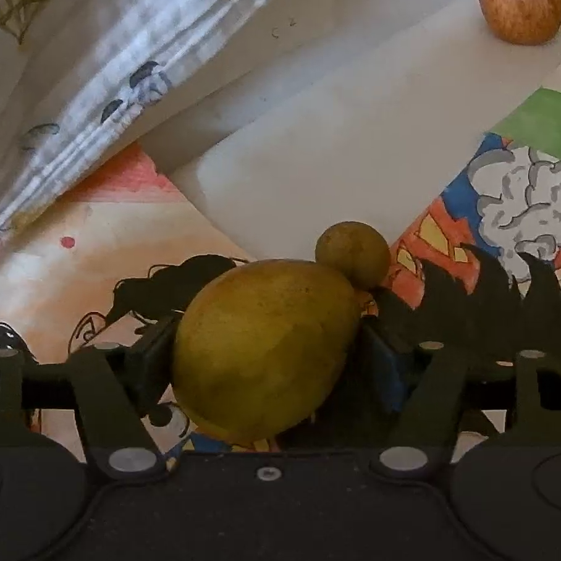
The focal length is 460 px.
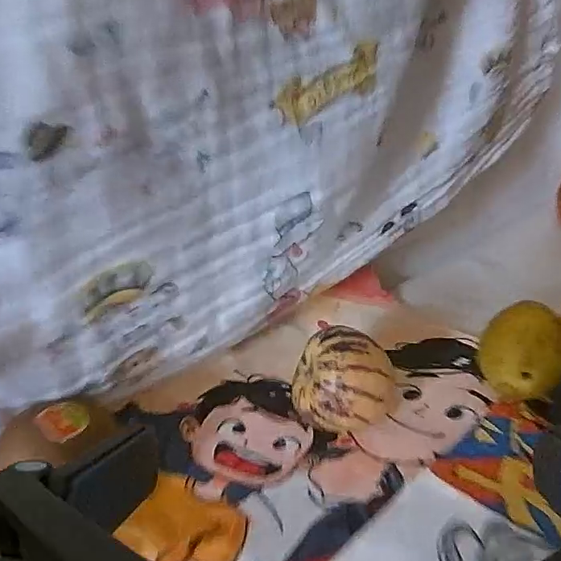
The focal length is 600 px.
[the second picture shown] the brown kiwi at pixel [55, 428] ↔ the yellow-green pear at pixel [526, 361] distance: 0.231 m
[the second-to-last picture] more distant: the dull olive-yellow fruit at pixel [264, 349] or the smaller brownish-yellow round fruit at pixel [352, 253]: The smaller brownish-yellow round fruit
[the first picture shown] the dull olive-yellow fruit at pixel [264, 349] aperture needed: 0.049 m
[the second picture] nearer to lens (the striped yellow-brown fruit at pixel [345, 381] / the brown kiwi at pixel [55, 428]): The brown kiwi
